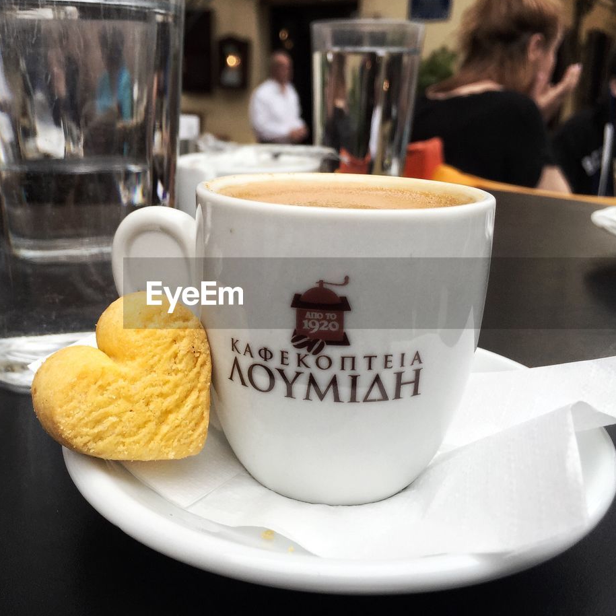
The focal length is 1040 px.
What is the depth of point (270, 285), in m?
0.232
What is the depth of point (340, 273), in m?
0.226
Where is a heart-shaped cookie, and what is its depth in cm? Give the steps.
Position in the image: (129, 385)
Edge pixels: (43, 425), (209, 349)
Size in the image = √((209 − 43)² + (425 − 349)²) = 183 px
True size ≈ 4.2 cm
Distance from the camera = focal length × true size ÷ size in the image = 1040 × 4.2 ÷ 183 = 23.9 cm
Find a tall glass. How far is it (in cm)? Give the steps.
Position in the image: (365, 89)
Edge pixels: (365, 21), (365, 172)
Size in the image = 172 − 21 = 151 px
True size ≈ 8.5 cm
Distance from the camera = focal length × true size ÷ size in the image = 1040 × 8.5 ÷ 151 = 58.5 cm
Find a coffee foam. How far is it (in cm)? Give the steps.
Position in the image: (343, 196)
Edge pixels: (215, 190), (470, 200)
Size in the image = √((470 − 215)² + (200 − 190)²) = 255 px
True size ≈ 6.5 cm
Distance from the camera = focal length × true size ÷ size in the image = 1040 × 6.5 ÷ 255 = 26.5 cm
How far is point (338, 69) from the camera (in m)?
0.580
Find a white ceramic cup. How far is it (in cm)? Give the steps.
Position in the image: (330, 326)
Edge pixels: (149, 207), (446, 427)
Size in the image = √((446 − 149)² + (427 − 207)²) = 370 px
True size ≈ 8.4 cm
Distance from the camera = focal length × true size ÷ size in the image = 1040 × 8.4 ÷ 370 = 23.6 cm
